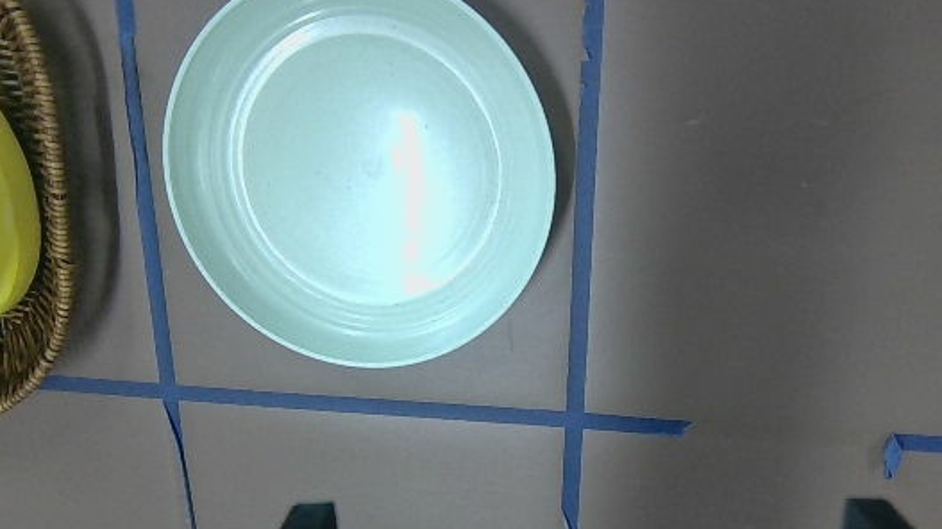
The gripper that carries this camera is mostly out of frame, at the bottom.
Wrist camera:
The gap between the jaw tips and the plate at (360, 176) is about 303 mm.
